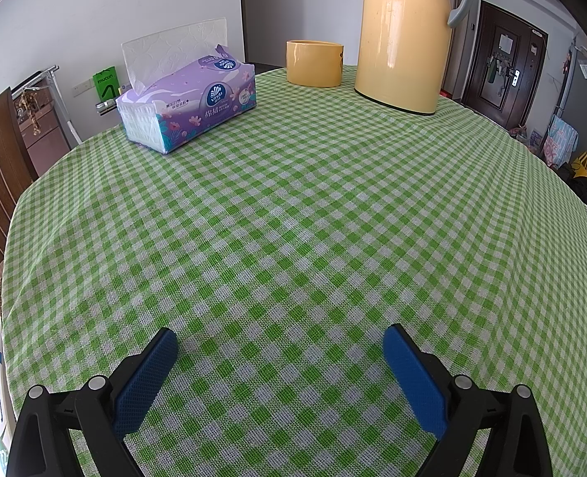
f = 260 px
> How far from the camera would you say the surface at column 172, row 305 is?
The surface at column 172, row 305 is at a depth of 0.110 meters.
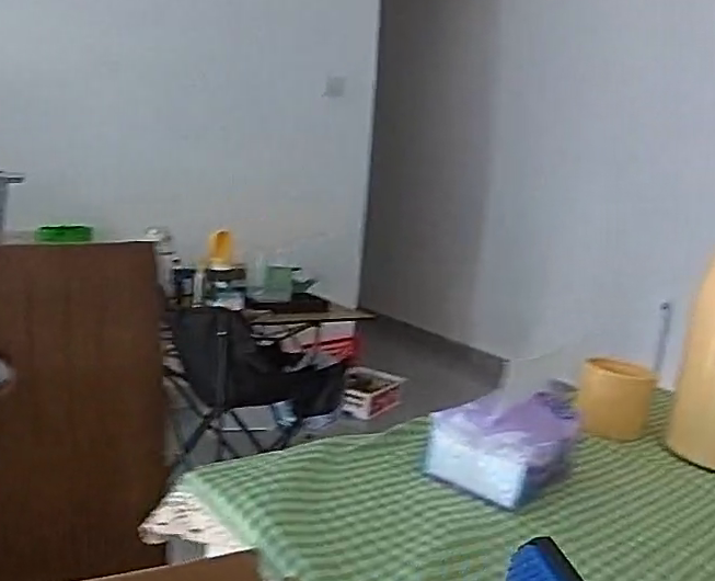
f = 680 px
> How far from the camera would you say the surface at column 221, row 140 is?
The surface at column 221, row 140 is at a depth of 2.581 meters.
